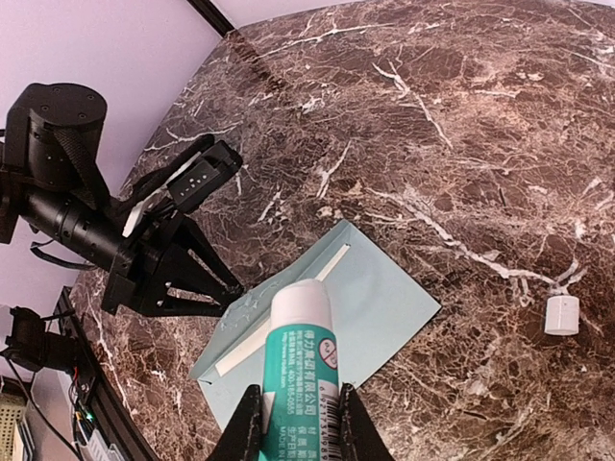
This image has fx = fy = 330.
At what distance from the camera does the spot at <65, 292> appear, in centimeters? 58.5cm, roughly.
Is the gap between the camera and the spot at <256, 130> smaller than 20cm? No
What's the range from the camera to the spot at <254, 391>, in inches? I'd say 3.4in.
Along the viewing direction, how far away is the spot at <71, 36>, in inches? 18.6in.
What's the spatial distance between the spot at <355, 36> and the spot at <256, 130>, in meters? That's roughly 0.196m.
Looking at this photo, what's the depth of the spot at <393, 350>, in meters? 0.224m from the camera.
